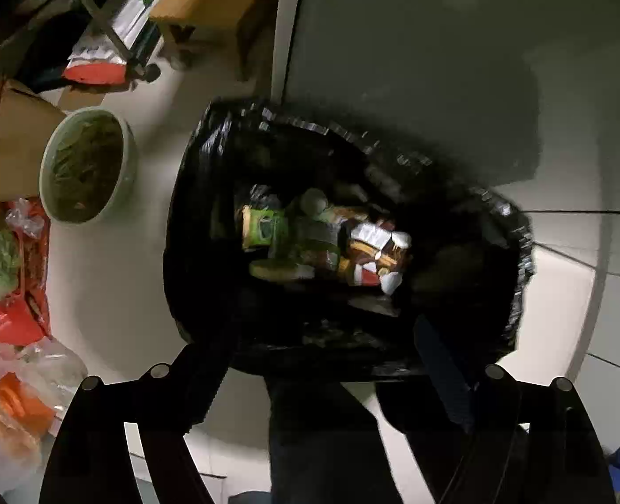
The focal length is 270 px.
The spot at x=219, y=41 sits 417 mm from the camera.
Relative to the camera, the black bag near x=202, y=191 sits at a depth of 201 mm.
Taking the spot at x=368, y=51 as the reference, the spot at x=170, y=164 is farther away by 441 mm.
